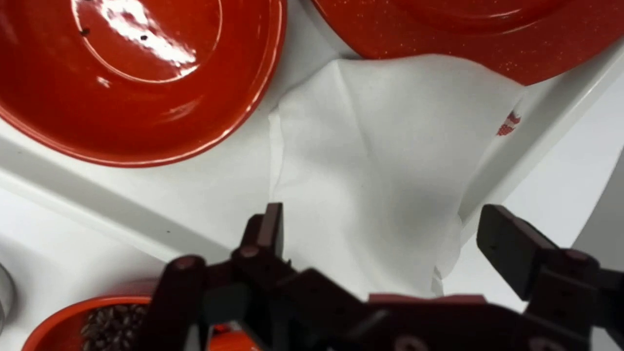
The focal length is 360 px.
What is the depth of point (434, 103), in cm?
21.2
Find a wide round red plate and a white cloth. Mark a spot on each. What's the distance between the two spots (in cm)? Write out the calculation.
Wide round red plate: at (135, 76), depth ≈ 22.8 cm
White cloth: at (384, 127), depth ≈ 22.1 cm
Offset in the image plane ≈ 16.1 cm
Depth offset = 22.8 - 22.1 = 0.7 cm
Total distance = sqrt(offset in the image plane^2 + depth offset^2) = sqrt(16.1^2 + 0.7^2) = 16.1 cm
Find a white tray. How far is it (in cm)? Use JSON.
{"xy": [174, 208], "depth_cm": 26.8}
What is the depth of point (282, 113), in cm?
23.1
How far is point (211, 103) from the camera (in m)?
0.223
